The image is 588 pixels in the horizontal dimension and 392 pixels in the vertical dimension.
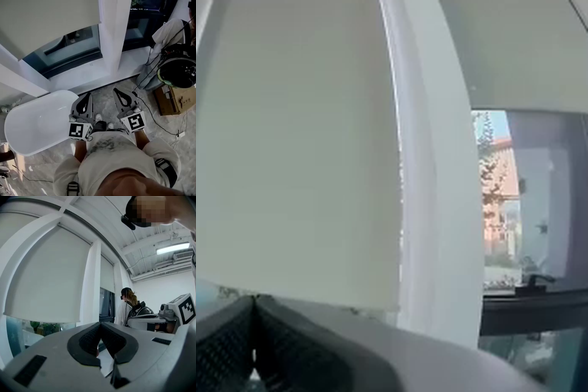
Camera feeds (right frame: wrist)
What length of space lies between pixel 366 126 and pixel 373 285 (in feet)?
1.344

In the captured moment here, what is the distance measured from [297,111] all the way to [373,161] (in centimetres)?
26.8

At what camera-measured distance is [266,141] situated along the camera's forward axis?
660 millimetres

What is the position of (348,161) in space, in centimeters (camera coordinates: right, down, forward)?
(-11.1, -8.8, 68.0)

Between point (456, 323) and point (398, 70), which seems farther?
point (398, 70)

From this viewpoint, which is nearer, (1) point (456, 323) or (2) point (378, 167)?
(1) point (456, 323)

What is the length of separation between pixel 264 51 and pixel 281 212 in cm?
57.1

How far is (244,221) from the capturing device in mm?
610

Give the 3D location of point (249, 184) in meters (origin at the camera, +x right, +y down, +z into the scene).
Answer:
(-0.381, -0.028, 0.631)

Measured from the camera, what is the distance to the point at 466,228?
0.490 m

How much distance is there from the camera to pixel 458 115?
1.747 feet

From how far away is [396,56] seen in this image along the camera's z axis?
753mm

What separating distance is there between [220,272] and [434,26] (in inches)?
32.74

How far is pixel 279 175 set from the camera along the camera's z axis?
64.8 cm

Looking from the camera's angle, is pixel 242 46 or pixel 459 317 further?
pixel 242 46

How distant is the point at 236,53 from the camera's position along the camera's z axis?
709 mm

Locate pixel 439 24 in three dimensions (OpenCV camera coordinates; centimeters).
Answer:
(14.4, -39.1, 58.2)

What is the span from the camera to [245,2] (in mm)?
765

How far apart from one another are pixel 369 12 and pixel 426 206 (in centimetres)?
68.9

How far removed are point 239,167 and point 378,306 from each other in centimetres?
52.6

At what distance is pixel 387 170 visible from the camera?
0.688 m
